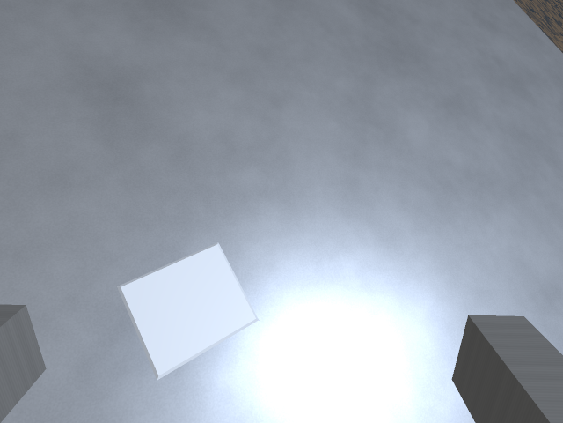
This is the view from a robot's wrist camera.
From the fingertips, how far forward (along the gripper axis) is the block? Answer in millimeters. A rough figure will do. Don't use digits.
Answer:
twenty-eight millimetres
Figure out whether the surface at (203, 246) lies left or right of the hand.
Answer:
left
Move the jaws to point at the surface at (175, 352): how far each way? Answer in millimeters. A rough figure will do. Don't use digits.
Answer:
left by twenty-six millimetres / down by twenty-one millimetres
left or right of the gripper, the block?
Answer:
left
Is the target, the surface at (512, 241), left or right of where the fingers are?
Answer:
right
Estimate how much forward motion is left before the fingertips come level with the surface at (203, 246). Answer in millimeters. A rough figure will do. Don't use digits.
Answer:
eighty-seven millimetres
